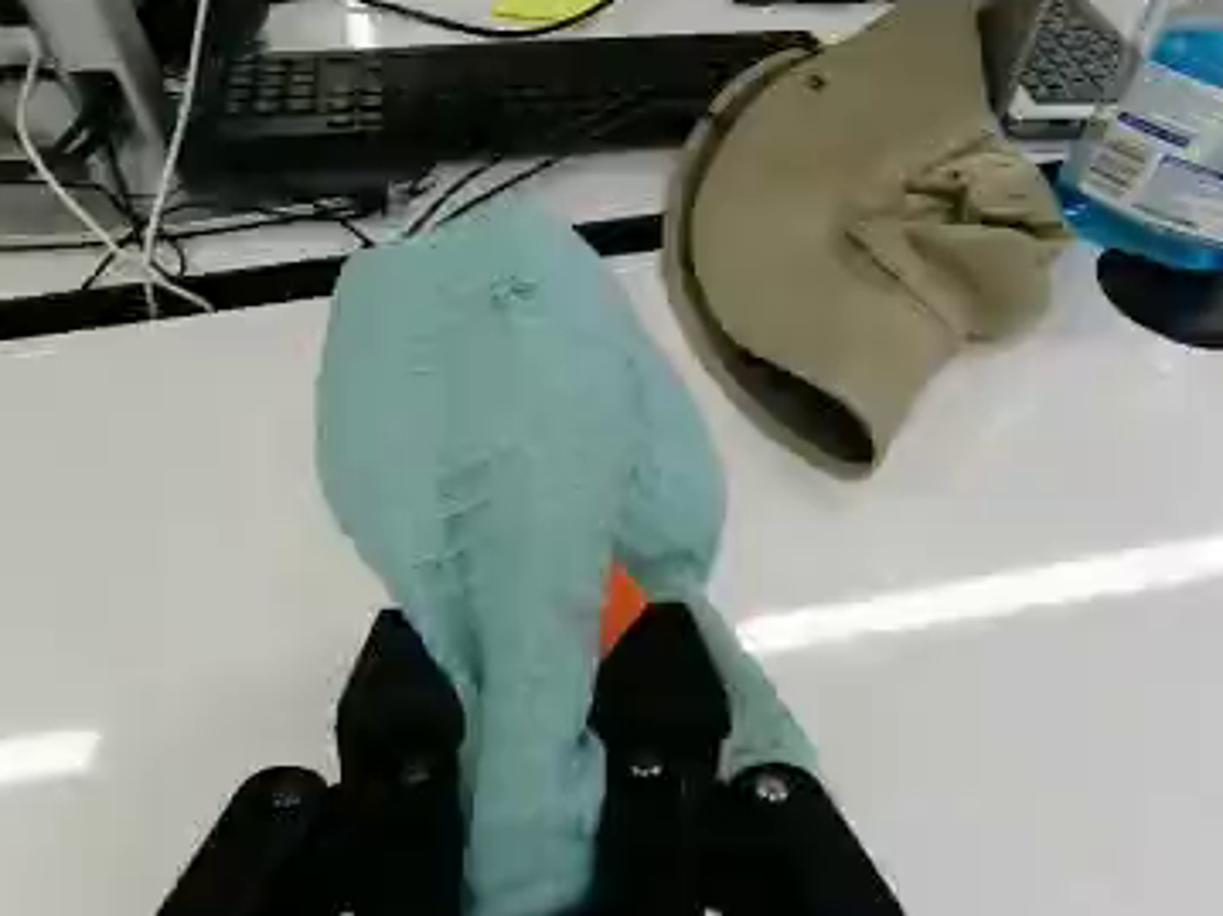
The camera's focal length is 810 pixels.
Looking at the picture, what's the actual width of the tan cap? The tan cap has a width of 222 mm.
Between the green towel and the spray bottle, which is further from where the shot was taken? Between the green towel and the spray bottle, the one that lies farther from the camera is the spray bottle.
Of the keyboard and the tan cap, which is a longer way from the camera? Of the keyboard and the tan cap, the more remote from the camera is the keyboard.
